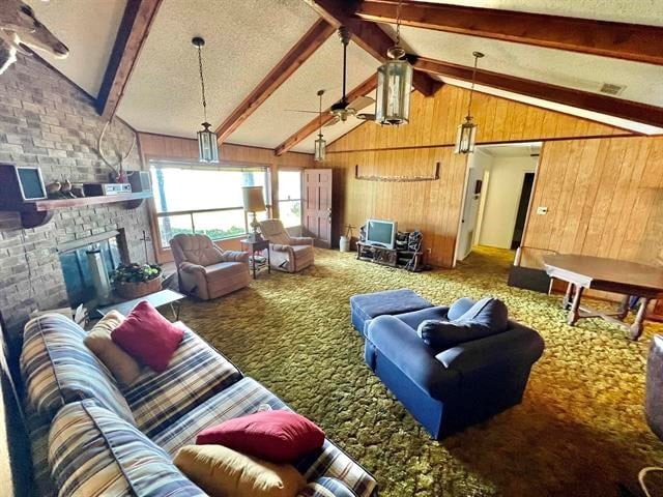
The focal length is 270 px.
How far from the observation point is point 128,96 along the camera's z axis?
3.26m

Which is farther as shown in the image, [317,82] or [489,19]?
[317,82]

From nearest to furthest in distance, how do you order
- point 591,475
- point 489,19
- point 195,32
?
point 591,475 → point 489,19 → point 195,32

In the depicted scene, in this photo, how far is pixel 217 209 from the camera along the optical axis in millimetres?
5543

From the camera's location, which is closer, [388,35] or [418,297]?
[418,297]

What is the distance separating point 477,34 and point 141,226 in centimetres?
487

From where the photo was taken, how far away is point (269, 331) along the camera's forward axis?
294 cm

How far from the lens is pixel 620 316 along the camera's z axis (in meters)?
3.23

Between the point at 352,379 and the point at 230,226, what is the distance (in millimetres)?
4708

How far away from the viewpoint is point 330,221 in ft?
21.6

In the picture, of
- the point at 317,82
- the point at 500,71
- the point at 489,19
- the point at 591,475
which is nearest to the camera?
the point at 591,475

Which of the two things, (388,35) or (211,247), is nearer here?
(388,35)

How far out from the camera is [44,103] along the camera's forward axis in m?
2.50

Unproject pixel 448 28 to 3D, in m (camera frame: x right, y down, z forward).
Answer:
(0.97, -1.83, 2.22)

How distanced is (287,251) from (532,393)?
3.71 meters

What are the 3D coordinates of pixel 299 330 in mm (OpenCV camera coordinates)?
(-348, 908, 2951)

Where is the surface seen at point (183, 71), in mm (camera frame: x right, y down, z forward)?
(-1674, -2003, 3035)

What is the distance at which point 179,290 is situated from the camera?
385 centimetres

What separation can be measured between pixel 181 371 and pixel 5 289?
1435 mm

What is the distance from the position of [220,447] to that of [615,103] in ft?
14.8

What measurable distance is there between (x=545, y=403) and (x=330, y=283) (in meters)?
2.90

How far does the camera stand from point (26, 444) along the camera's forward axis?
1.19 metres

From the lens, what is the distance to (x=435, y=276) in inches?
187
